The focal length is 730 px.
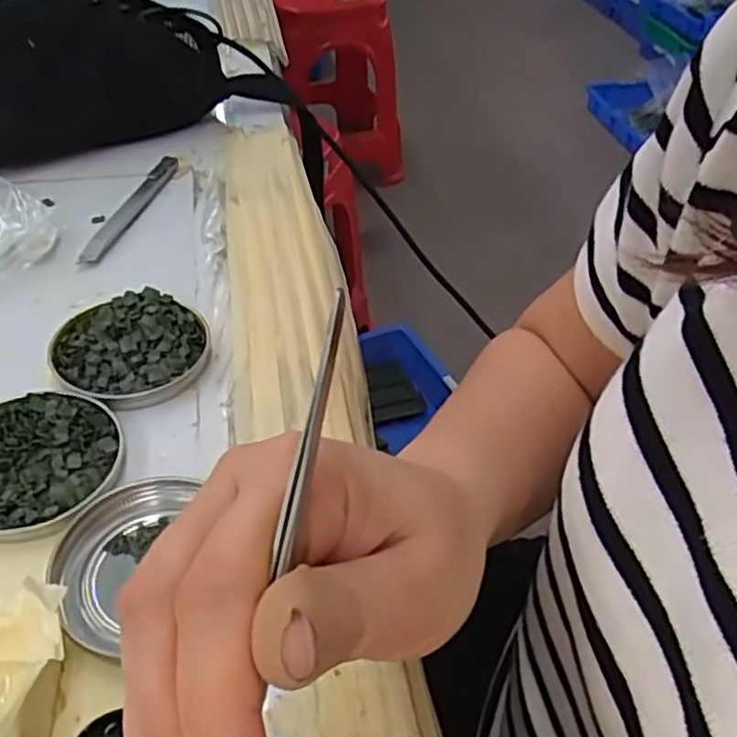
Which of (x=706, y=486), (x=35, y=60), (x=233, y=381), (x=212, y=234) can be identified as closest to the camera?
(x=706, y=486)

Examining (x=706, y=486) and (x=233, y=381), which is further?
(x=233, y=381)

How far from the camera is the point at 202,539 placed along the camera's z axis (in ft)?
0.52

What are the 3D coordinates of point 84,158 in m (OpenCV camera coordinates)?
(-0.207, -0.153, 0.528)

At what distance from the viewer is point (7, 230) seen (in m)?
0.42

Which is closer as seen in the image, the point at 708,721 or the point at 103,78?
the point at 708,721

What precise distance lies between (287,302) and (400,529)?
24.7 centimetres

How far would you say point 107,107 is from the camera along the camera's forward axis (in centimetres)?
58.2

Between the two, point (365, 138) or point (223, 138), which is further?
point (365, 138)

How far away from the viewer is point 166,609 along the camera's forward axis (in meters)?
0.15

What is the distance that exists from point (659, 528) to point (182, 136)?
473 millimetres

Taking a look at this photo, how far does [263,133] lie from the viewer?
57.7 centimetres

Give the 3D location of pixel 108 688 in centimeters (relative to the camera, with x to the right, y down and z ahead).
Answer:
(-9.1, 11.2, 25.2)

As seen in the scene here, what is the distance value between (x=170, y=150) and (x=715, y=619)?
1.567ft

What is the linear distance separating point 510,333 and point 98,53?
369 millimetres

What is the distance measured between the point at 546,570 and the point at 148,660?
0.583 feet

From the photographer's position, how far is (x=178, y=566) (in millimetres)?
154

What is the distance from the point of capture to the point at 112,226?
46.3 cm

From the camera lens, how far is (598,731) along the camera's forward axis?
9.58 inches

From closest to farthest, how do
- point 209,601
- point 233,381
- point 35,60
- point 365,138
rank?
point 209,601, point 233,381, point 35,60, point 365,138

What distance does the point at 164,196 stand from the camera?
19.82 inches

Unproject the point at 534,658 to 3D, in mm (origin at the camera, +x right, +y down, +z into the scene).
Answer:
(67, 118, 301)
